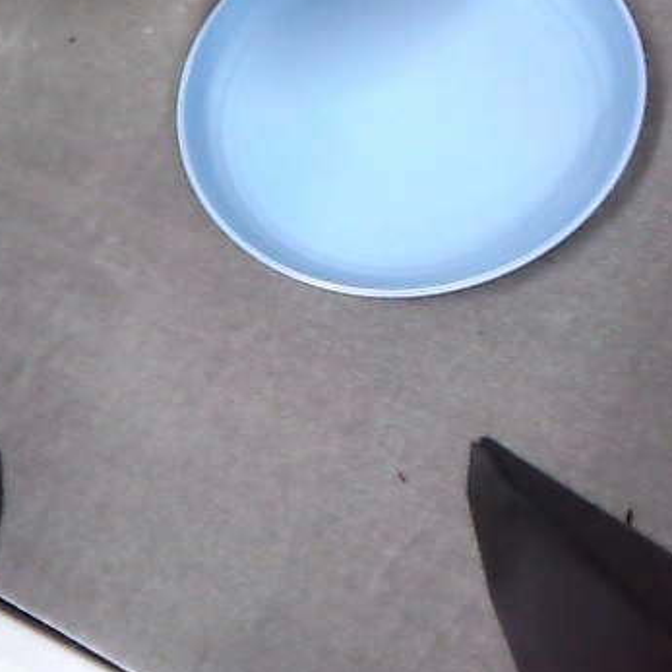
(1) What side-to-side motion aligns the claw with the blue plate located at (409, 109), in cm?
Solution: right 8.0 centimetres
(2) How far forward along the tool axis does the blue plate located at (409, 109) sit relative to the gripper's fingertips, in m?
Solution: 0.294 metres
